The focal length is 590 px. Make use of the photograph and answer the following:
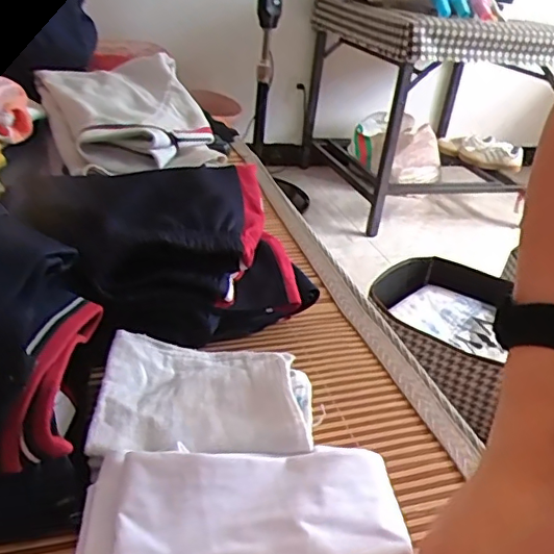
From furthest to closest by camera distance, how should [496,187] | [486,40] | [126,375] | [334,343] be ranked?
1. [496,187]
2. [486,40]
3. [334,343]
4. [126,375]

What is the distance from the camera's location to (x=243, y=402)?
403 mm

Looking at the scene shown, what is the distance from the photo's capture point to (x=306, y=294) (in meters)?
0.529

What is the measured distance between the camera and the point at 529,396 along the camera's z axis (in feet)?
0.864

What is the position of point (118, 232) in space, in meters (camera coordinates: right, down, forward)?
(-0.126, -0.035, 0.469)

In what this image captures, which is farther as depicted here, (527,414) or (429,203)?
(429,203)

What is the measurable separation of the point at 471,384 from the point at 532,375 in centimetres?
89.1

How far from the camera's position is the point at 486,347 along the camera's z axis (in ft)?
4.089

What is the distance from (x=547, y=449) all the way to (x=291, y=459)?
0.516 feet

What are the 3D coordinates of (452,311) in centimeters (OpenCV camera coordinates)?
(39.6, 7.9, 133.1)

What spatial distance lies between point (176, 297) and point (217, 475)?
16.2cm

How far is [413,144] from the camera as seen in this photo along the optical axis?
224.6 cm

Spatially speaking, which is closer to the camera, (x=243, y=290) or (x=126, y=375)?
(x=126, y=375)

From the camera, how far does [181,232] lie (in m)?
0.469

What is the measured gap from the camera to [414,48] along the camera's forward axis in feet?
5.303

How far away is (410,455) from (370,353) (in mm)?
122

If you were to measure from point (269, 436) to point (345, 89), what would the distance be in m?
2.249

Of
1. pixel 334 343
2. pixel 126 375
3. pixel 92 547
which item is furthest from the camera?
pixel 334 343

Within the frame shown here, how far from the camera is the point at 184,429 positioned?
15.08 inches

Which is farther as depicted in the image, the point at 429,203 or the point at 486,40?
the point at 429,203

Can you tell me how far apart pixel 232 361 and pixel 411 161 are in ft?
6.538

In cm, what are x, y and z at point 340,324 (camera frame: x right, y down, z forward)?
(6.2, 4.6, 57.7)

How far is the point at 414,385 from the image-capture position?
0.491 metres
